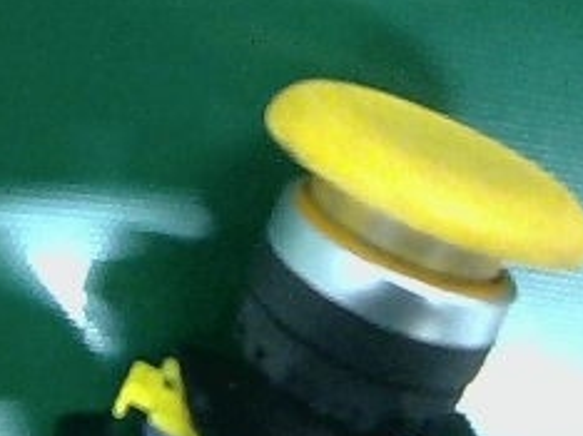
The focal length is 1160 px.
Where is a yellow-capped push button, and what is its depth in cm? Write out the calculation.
Pixel: (409, 178)
Edges: (267, 109), (579, 265)
Apparent size = sqrt((579 - 267)^2 + (265 - 109)^2) = 349 px
Real size ≈ 4.0 cm
Depth = focal length * real size / apparent size = 1160 * 4.0 / 349 = 13.3 cm
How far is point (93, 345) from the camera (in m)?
0.15
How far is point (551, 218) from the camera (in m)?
0.13
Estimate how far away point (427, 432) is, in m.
0.14
